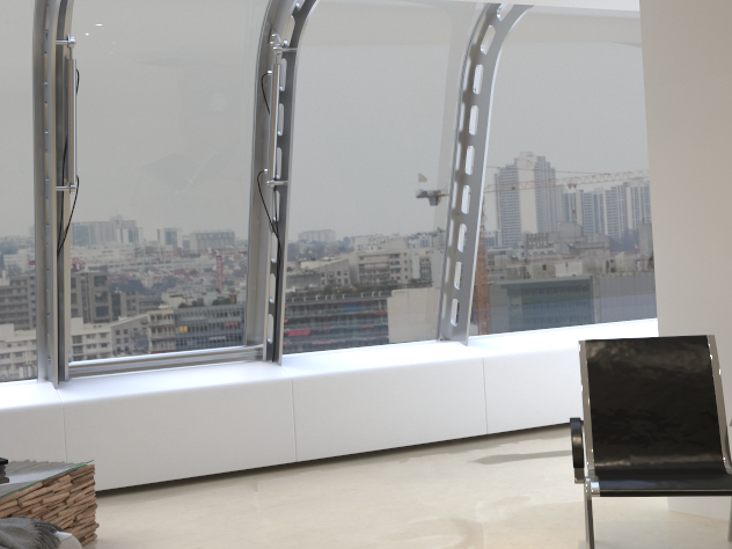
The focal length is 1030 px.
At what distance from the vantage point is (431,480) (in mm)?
6469

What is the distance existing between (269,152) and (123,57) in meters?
1.11

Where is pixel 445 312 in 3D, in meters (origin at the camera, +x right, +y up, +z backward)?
(0.62, -0.29, -8.04)

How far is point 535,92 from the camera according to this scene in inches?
311

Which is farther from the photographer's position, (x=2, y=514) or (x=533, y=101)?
(x=533, y=101)

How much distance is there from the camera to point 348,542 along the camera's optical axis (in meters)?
5.14

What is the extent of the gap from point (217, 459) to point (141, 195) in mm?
1812

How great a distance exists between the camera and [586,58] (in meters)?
7.98

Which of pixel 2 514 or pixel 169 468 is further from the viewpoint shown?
pixel 169 468

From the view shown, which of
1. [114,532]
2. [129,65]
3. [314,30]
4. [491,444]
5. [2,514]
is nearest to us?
[2,514]

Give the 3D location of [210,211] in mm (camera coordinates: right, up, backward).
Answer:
(-1063, 431, -6961)

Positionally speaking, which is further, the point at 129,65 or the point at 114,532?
the point at 129,65

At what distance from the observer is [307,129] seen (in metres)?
7.12

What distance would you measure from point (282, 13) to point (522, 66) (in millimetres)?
2114

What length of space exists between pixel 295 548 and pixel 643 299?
16.1 feet

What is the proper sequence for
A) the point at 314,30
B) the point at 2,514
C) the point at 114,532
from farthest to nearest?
the point at 314,30 → the point at 114,532 → the point at 2,514

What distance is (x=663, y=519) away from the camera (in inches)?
208

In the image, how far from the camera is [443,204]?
7793 millimetres

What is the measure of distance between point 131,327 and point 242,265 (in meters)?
0.88

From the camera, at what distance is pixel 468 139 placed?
764 cm

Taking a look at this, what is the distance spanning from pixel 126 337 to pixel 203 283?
0.64 metres

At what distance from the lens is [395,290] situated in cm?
781

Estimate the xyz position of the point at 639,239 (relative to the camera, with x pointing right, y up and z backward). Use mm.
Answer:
(2302, 298, -8768)
